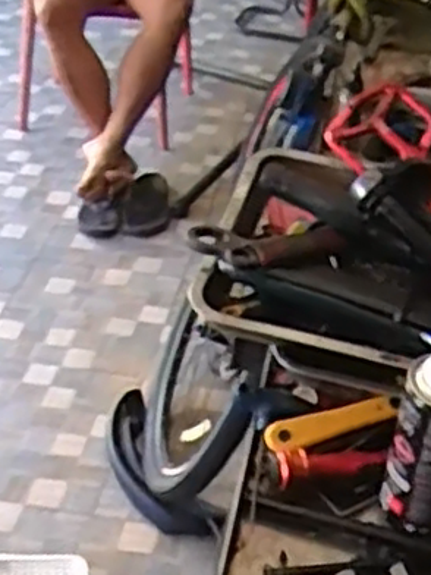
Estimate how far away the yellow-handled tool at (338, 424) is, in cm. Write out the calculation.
Opposite edges: (263, 441), (396, 409)
Actual size across the view ≈ 12.2 cm
Size in the image = sqrt((396 - 263)^2 + (441 - 409)^2) = 137 px
Focal length ≈ 930 px
Distance = focal length * actual size / size in the image = 930 * 12.2 / 137 = 82.8 cm
